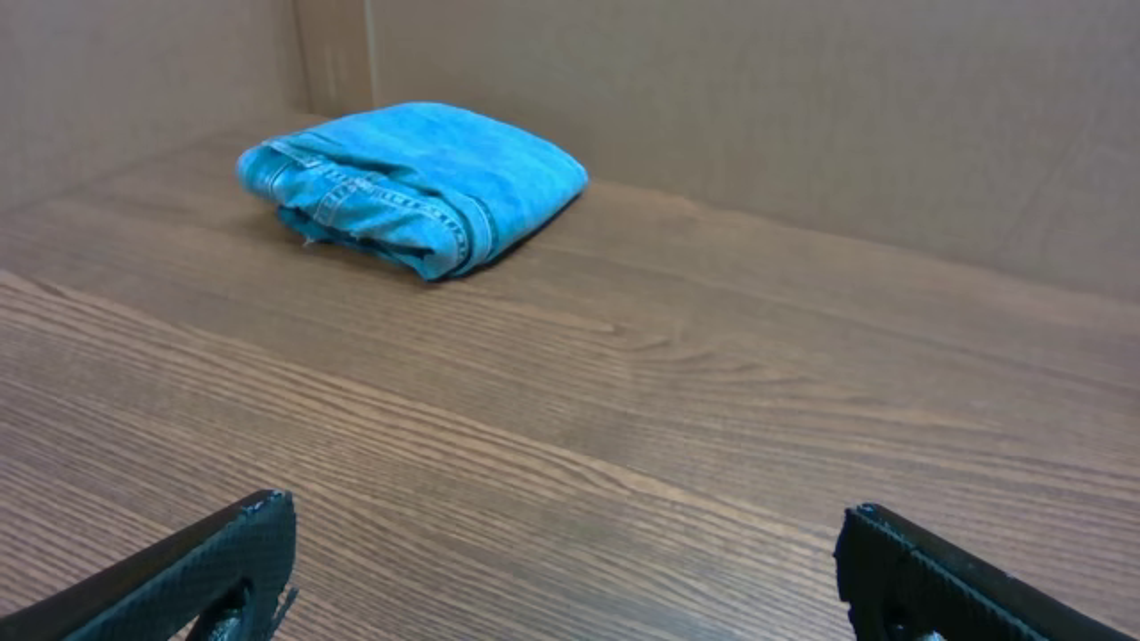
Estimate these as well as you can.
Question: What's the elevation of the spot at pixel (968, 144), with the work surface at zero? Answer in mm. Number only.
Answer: 106

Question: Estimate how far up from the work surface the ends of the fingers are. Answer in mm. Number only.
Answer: 159

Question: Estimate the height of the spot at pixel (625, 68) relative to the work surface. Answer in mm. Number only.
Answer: 114

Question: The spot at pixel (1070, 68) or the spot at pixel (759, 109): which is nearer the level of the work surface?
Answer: spot at pixel (759, 109)

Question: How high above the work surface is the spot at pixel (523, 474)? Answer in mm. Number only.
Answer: 0

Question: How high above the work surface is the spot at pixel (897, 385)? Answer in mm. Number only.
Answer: 0

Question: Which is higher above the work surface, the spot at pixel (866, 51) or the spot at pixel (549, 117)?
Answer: spot at pixel (866, 51)

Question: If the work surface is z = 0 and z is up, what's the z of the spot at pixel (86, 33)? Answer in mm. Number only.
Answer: 112

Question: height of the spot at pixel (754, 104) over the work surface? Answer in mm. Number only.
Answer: 104

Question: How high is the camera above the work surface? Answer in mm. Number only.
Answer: 243

